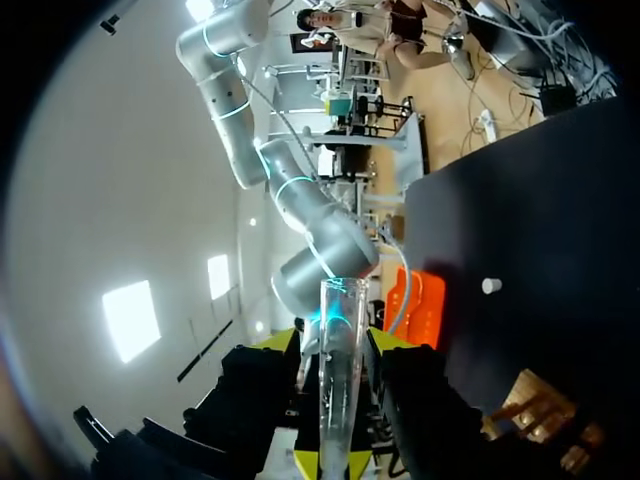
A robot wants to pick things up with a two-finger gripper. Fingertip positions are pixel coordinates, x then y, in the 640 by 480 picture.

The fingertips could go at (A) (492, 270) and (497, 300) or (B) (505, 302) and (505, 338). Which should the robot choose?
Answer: A

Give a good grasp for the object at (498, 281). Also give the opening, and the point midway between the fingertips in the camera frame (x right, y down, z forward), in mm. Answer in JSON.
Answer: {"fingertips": [[494, 271], [496, 299]], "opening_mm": 41, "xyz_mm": [239, 50, 238]}

